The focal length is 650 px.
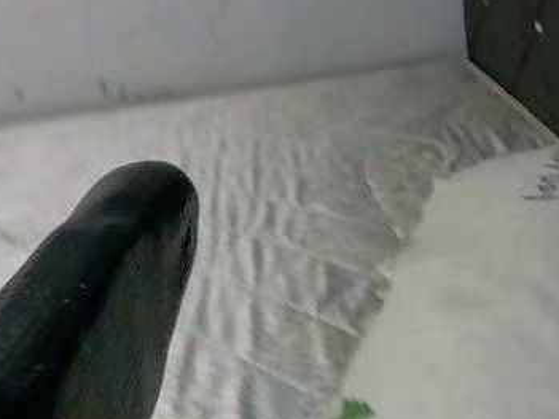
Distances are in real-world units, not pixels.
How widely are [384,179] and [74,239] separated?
0.941m

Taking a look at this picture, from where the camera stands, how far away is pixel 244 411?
2.074 feet

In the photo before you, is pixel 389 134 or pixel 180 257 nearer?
pixel 180 257

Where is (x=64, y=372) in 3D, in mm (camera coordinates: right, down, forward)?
(-20, 15, 65)

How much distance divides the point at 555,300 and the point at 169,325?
15.53 inches

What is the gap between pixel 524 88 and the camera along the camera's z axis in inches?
44.27

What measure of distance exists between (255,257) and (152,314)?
0.778 meters

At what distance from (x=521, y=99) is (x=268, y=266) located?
0.622 metres

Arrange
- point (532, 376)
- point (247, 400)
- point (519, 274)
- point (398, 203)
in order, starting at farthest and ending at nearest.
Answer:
point (398, 203) → point (247, 400) → point (519, 274) → point (532, 376)

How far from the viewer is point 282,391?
64.6cm

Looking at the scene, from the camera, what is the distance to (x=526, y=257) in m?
0.483

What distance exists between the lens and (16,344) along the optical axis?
0.213 feet

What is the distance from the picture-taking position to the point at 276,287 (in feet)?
2.627

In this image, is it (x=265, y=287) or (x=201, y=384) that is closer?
(x=201, y=384)

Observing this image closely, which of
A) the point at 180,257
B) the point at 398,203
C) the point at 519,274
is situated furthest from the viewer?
the point at 398,203

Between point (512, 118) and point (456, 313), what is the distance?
73.9 cm

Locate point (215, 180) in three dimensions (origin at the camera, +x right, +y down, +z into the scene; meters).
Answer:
(-0.104, -0.049, 1.095)

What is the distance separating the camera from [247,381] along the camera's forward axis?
66.8 centimetres

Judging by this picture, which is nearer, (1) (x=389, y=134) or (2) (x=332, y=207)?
(2) (x=332, y=207)

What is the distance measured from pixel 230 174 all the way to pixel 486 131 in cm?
44.5

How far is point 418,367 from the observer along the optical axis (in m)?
0.445

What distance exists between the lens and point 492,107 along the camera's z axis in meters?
1.162

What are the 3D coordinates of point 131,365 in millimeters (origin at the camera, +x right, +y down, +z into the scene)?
(-18, 19, 82)
